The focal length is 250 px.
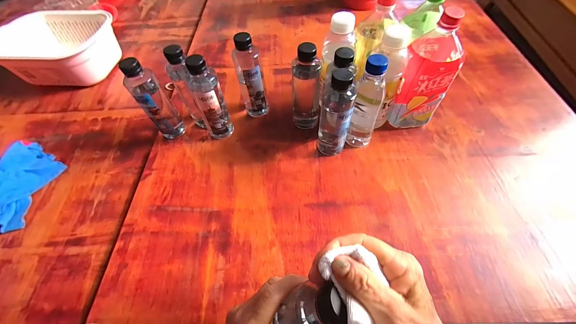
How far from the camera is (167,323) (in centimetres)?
35.2

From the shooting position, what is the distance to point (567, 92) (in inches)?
46.30

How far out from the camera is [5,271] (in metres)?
0.43

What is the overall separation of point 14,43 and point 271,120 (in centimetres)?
77.1

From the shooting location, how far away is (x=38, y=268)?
16.87 inches

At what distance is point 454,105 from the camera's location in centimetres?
55.6

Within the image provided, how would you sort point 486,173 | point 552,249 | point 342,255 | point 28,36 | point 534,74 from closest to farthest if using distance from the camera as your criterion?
point 342,255 → point 552,249 → point 486,173 → point 534,74 → point 28,36

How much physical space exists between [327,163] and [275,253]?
197 millimetres

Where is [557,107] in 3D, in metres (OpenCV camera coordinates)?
(0.582, -0.118, 0.535)

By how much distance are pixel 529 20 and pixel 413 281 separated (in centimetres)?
186.6

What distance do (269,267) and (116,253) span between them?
0.26 meters

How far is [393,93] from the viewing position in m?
0.45

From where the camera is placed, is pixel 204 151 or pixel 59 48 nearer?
pixel 204 151

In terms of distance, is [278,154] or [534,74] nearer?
[278,154]

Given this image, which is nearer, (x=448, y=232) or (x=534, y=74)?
(x=448, y=232)

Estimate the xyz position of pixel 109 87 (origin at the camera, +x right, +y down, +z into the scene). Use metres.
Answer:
(-0.501, -0.208, 0.695)

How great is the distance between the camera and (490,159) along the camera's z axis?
0.47 m

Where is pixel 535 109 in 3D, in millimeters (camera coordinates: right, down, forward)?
(531, -113, 532)

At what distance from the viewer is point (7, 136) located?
613 mm

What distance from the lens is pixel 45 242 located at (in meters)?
0.45

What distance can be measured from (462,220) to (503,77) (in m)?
0.42

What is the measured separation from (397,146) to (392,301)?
382mm

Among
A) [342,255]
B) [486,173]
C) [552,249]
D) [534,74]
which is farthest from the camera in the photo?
[534,74]
